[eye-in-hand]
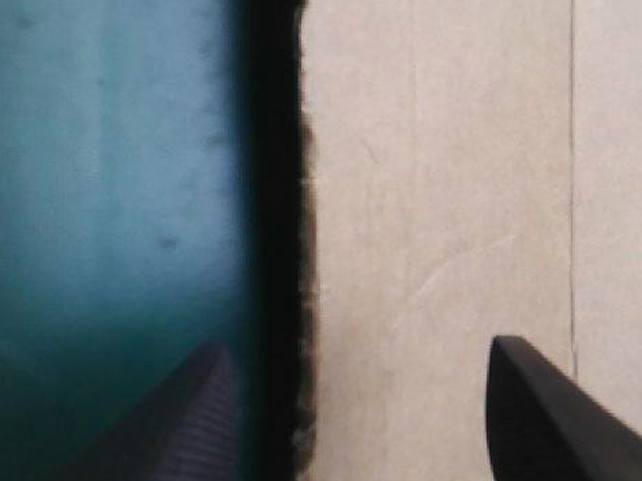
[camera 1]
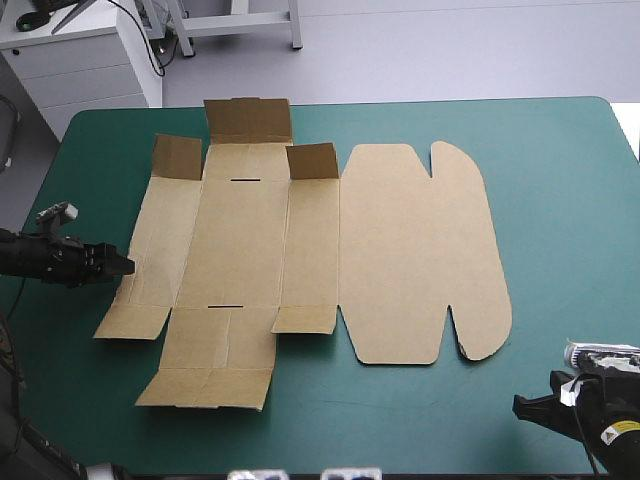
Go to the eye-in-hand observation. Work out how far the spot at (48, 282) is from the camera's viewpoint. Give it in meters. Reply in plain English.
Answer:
The camera is 0.129 m from the spot at (48, 282).
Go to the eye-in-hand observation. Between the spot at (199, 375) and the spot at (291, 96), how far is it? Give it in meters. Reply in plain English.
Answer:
It's about 0.073 m.
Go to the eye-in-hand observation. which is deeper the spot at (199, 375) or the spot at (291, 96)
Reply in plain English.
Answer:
My answer is the spot at (291, 96).
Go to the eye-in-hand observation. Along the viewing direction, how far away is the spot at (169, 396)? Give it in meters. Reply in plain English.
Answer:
0.097 m from the camera.
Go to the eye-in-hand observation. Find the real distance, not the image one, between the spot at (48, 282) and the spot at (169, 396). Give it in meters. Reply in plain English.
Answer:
Around 0.046 m, point to point.
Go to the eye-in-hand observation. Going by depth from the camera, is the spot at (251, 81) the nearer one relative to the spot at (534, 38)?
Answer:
Yes
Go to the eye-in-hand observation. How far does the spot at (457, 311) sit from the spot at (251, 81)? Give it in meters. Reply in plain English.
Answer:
Roughly 0.085 m.
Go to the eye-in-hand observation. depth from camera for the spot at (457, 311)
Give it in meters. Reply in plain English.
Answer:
Somewhere near 0.185 m.
